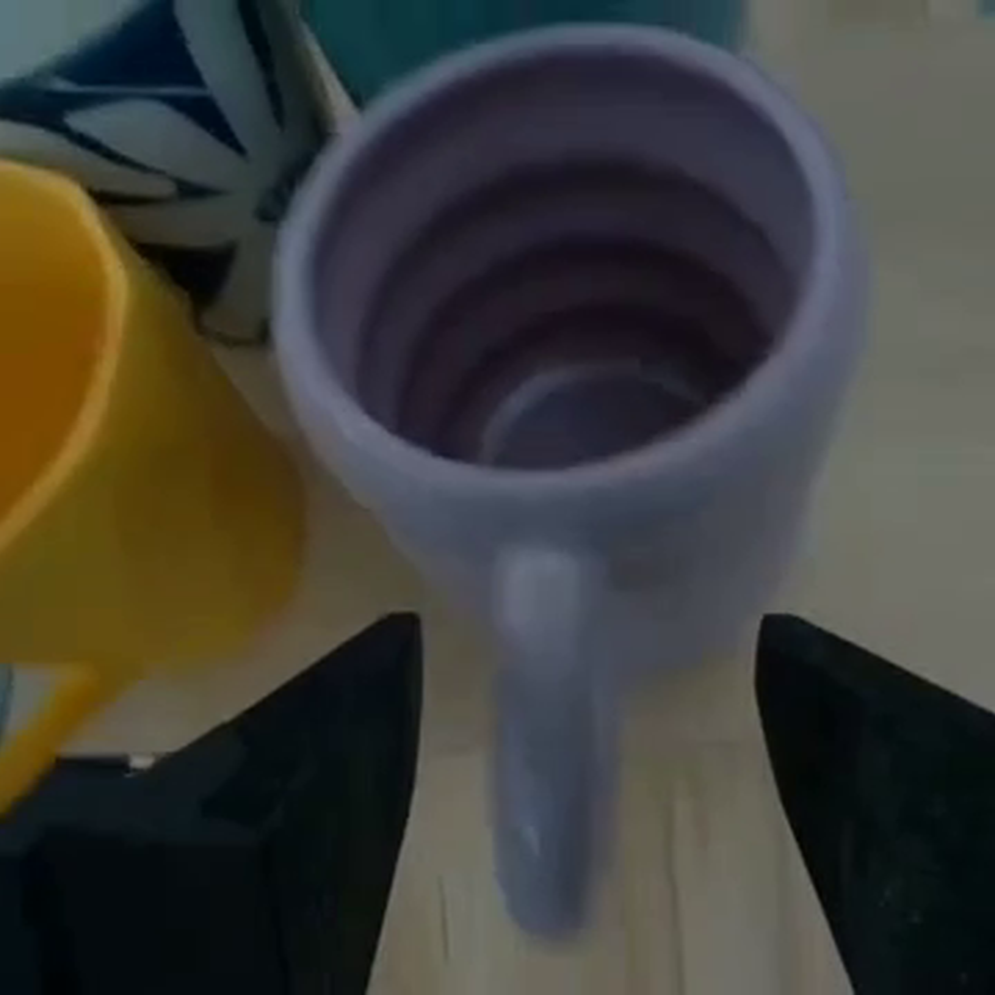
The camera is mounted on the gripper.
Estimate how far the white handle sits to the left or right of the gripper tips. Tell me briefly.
Just about 7mm to the left.
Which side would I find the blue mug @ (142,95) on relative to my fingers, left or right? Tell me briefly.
Left, I think.
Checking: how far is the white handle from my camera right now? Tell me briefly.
Around 106mm.
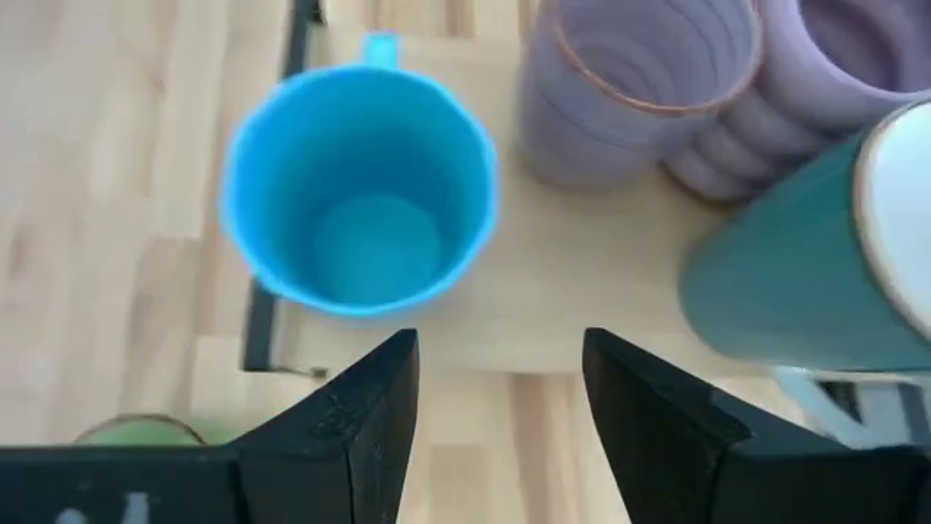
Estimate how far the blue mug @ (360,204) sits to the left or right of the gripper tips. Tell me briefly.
Just about 63mm to the left.
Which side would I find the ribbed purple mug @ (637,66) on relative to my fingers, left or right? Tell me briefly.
Right, I think.
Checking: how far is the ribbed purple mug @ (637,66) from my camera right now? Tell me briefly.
Around 237mm.
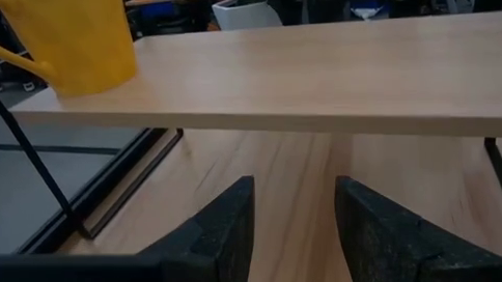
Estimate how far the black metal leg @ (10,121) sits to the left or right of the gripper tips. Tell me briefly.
Just about 216mm to the left.
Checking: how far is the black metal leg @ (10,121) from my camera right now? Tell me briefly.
Around 263mm.
